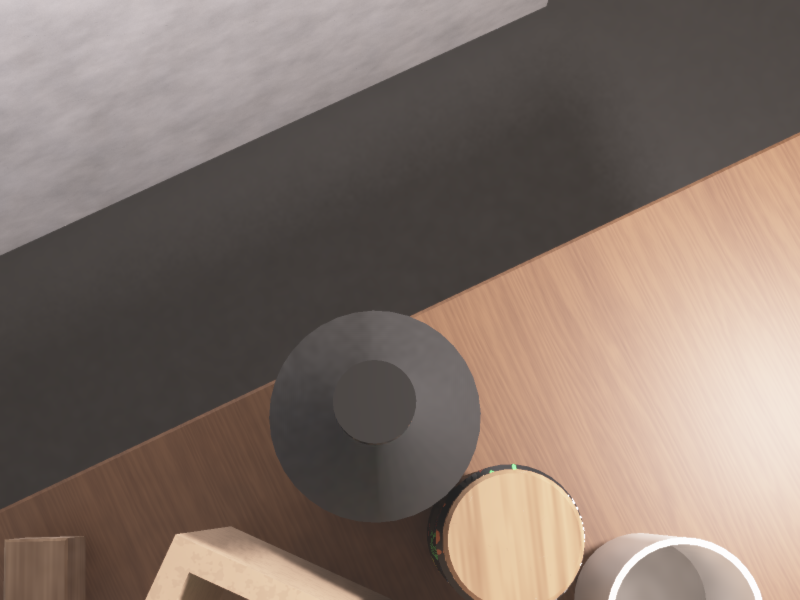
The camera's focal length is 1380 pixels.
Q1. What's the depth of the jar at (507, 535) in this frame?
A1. It's about 65.0 cm away.

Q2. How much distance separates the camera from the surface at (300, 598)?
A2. Estimated at 57.6 cm.

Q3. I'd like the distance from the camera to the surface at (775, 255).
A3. It's about 82.5 cm away.

